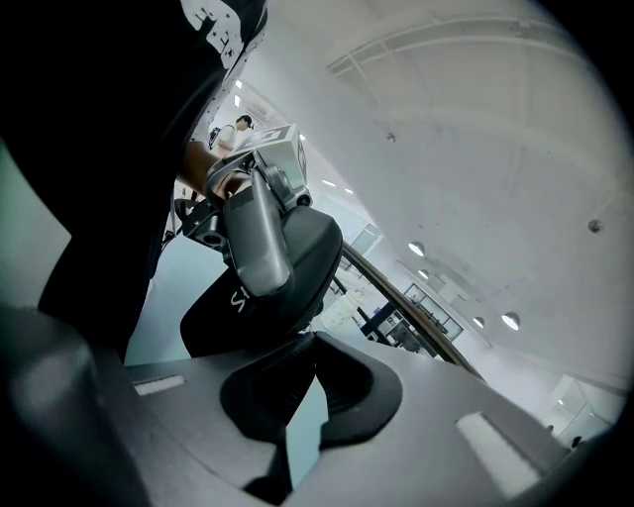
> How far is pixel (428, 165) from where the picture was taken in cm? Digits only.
244
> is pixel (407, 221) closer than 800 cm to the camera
Yep.
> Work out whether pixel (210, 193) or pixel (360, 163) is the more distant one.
pixel (360, 163)
